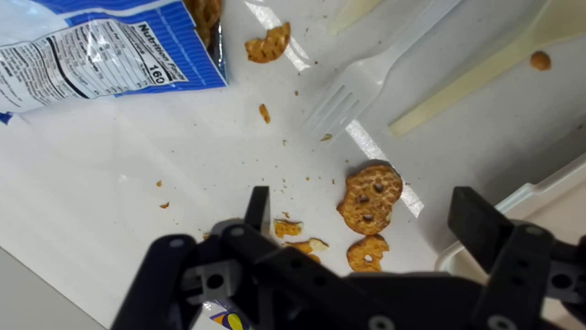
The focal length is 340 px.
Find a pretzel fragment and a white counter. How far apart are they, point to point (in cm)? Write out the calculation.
Pretzel fragment: at (269, 45), depth ~ 21.0 cm
White counter: at (114, 156), depth ~ 26.3 cm
Offset in the image plane ~ 14.3 cm
Depth offset = 26.3 - 21.0 = 5.3 cm
Distance = sqrt(offset in the image plane**2 + depth offset**2) = sqrt(14.3**2 + 5.3**2) = 15.3 cm
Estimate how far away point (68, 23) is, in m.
0.190
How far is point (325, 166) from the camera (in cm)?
24.3
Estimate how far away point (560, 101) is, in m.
0.206
